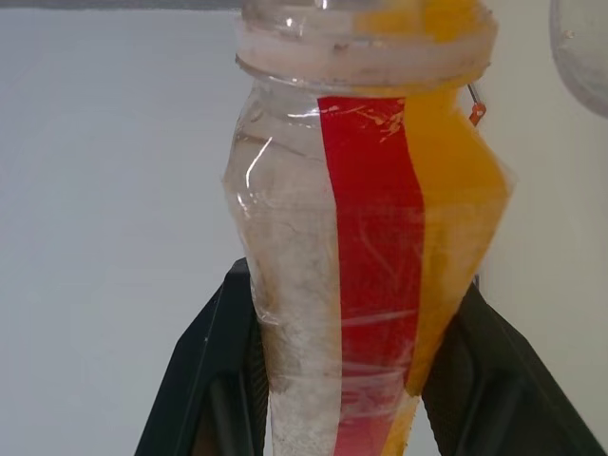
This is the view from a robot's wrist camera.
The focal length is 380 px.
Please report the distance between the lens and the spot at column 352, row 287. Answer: The spot at column 352, row 287 sits about 6 centimeters away.
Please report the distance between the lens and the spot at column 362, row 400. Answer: The spot at column 362, row 400 sits about 7 centimeters away.
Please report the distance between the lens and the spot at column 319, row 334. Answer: The spot at column 319, row 334 sits about 6 centimeters away.
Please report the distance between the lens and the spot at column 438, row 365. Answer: The spot at column 438, row 365 sits about 7 centimeters away.
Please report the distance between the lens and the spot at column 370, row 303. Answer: The spot at column 370, row 303 sits about 6 centimeters away.
